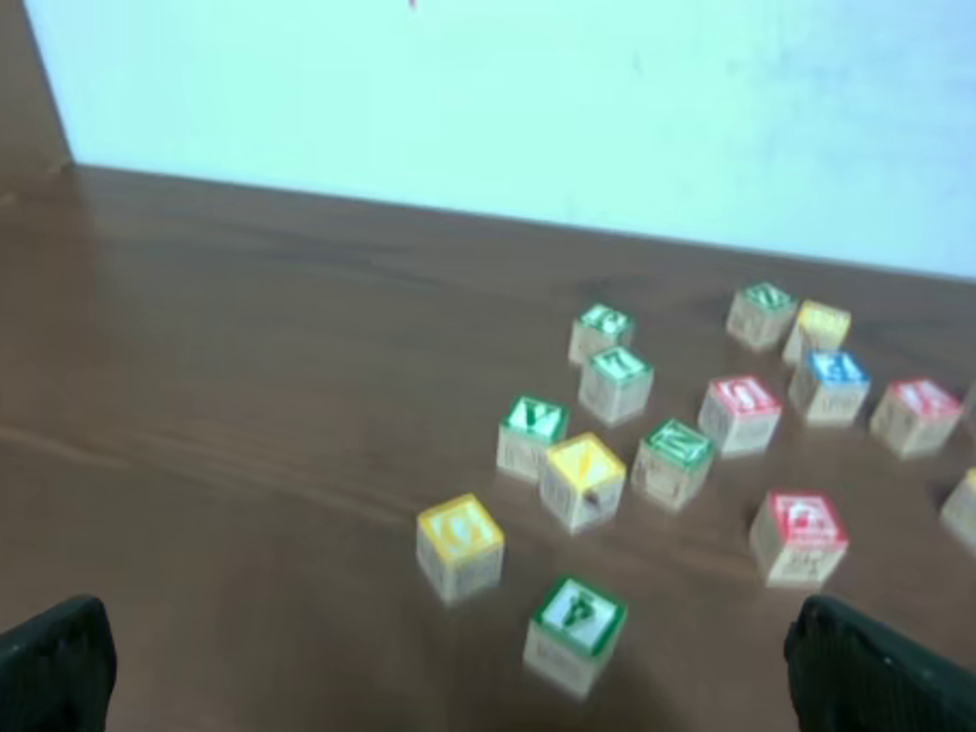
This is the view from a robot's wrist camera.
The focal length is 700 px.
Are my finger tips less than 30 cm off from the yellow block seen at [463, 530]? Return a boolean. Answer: True
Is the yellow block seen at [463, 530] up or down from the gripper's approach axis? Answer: Down
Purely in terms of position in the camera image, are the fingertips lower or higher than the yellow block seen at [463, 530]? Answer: Lower
